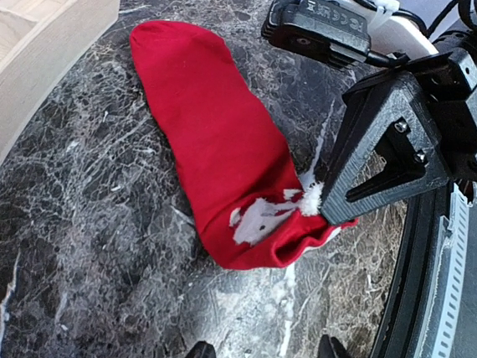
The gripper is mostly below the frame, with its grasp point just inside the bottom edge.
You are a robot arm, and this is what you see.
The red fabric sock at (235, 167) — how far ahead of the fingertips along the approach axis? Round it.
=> Around 11 centimeters
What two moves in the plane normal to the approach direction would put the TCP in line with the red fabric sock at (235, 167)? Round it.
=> Left 2 centimeters, then up 3 centimeters
